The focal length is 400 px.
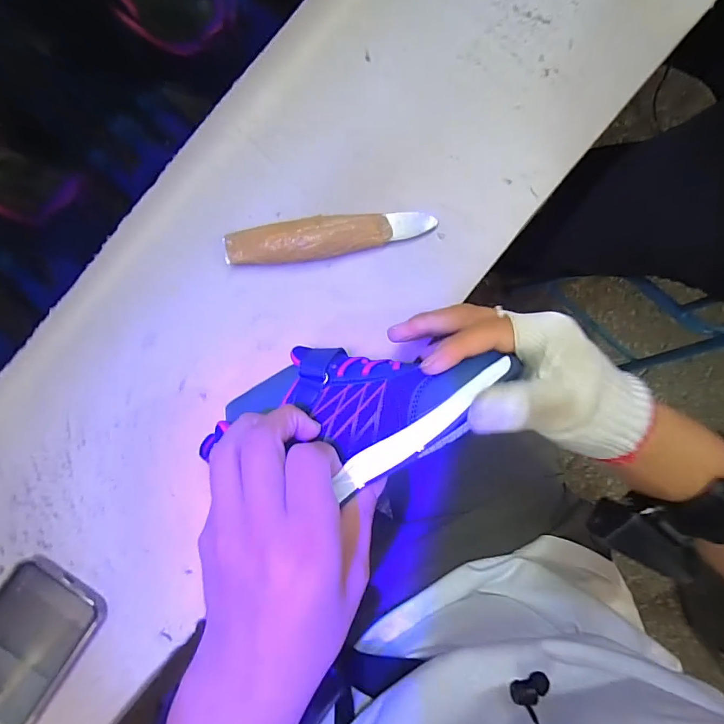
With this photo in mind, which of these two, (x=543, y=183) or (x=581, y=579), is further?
(x=581, y=579)

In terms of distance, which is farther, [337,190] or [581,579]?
[581,579]

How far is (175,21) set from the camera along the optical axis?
0.331 metres

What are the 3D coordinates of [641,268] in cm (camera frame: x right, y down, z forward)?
(38.9, -13.0, 56.0)

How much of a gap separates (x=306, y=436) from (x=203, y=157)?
0.255 metres

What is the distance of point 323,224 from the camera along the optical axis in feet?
1.019

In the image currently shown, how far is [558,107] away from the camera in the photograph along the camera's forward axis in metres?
0.329

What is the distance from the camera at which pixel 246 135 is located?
33.5 cm

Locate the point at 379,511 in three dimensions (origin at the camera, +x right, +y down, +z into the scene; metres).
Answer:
(0.022, 0.195, 0.524)

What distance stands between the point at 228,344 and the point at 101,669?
0.277 meters

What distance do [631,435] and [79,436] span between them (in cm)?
40.4

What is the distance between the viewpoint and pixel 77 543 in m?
0.329

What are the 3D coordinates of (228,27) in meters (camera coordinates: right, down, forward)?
(-0.113, -0.283, 0.341)

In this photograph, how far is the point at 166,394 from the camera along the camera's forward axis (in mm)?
328

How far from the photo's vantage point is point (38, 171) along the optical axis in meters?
0.340

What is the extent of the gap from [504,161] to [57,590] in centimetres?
50.0

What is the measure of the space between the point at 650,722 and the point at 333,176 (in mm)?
411

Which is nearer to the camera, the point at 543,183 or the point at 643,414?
the point at 643,414

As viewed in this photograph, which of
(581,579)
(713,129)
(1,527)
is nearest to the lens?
(1,527)

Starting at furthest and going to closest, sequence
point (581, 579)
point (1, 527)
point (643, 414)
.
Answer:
1. point (581, 579)
2. point (1, 527)
3. point (643, 414)

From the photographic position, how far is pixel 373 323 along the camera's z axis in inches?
12.97

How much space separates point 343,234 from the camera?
0.312 meters

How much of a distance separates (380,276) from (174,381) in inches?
7.39
